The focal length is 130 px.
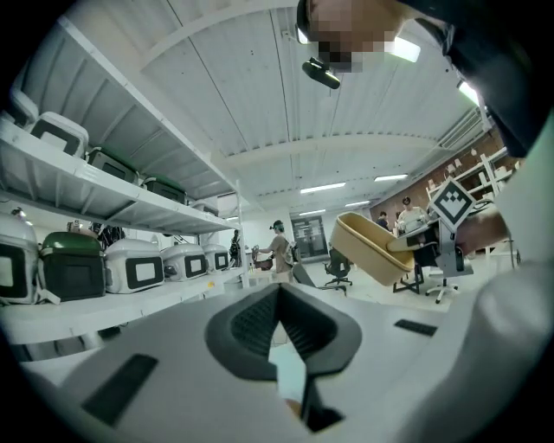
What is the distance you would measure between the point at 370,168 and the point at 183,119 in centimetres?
417.1

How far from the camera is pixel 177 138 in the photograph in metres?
0.55

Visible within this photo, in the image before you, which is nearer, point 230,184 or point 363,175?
point 230,184

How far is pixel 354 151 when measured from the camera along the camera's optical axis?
2334 mm

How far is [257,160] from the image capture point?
2.14m

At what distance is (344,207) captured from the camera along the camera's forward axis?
16.603 feet

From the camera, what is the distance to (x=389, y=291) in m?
1.70

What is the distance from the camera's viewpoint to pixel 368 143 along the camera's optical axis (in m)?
1.85

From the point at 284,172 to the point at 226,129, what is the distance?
1667 mm

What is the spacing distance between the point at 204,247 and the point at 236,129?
5.464 feet

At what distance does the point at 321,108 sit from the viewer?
1387 millimetres

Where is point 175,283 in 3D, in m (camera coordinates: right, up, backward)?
(-0.590, -0.366, -0.598)

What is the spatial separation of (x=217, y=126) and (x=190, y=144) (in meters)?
1.22

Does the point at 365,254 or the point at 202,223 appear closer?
the point at 365,254

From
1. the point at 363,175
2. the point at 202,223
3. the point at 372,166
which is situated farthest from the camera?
the point at 363,175

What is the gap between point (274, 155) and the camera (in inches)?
81.15

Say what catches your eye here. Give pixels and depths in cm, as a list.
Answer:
- lifted container (371, 247): 17.9 cm

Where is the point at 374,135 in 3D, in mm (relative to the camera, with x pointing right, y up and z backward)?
(1811, 1590, -1821)
